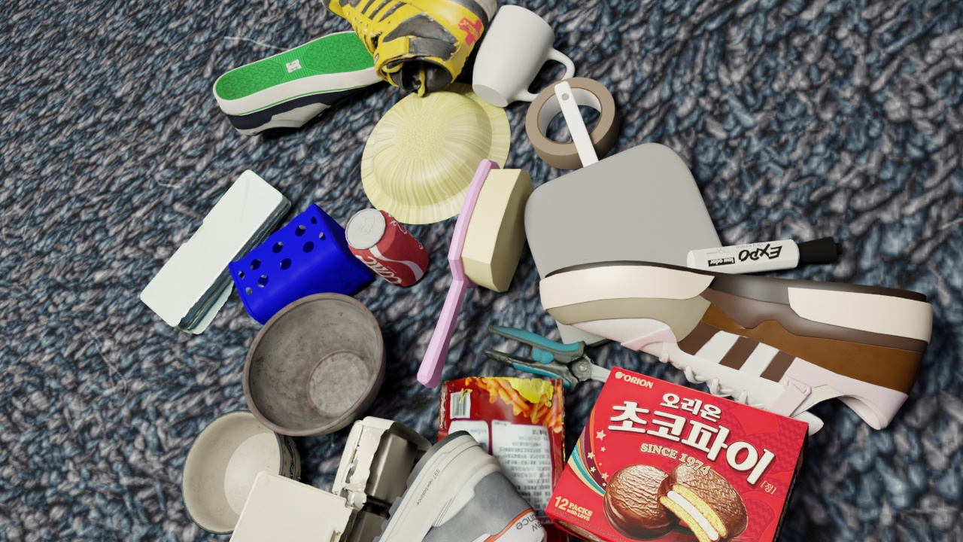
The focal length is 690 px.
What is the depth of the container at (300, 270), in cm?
73.9
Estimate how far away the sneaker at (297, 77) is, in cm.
85.2
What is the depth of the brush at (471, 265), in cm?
65.9
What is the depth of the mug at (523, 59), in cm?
75.5
